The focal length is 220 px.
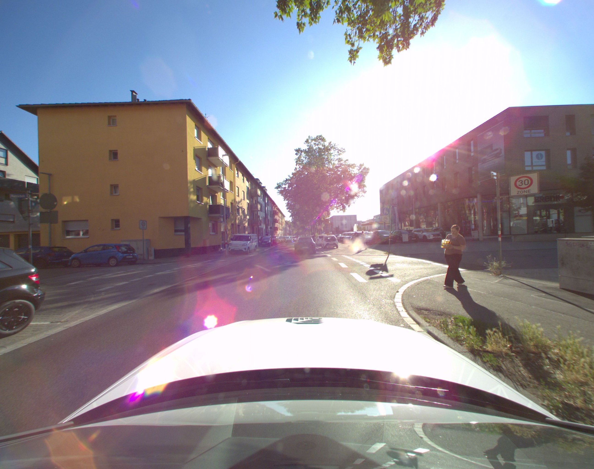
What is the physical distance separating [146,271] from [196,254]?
9073 mm

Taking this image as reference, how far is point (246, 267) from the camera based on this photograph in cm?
1088

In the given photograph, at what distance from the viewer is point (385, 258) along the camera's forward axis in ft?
42.3

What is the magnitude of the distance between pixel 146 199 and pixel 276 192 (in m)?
20.2

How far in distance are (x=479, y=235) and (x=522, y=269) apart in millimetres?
22481

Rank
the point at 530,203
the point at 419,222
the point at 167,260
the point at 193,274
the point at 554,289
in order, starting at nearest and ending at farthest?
the point at 554,289, the point at 193,274, the point at 167,260, the point at 530,203, the point at 419,222

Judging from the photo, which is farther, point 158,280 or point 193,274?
point 193,274

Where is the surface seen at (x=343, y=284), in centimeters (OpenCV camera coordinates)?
(125, 150, 663)

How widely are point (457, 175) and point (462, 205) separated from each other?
11162 millimetres

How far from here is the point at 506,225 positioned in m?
27.1

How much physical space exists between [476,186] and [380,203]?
3086 cm

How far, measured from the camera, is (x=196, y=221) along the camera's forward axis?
795 inches

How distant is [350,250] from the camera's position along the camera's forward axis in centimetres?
1998

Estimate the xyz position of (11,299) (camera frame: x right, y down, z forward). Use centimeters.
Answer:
(-505, 115, 388)

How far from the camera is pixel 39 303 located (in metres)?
4.31

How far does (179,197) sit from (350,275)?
15923mm

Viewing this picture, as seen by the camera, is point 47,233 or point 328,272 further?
point 47,233

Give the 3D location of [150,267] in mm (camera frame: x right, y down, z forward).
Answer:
(-8609, 1948, 12674)

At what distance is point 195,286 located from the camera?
7035 mm

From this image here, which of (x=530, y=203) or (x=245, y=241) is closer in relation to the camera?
(x=245, y=241)

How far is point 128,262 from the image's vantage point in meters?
15.0

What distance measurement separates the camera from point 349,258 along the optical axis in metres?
13.5

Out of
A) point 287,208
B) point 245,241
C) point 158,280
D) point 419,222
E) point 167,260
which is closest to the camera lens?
point 158,280
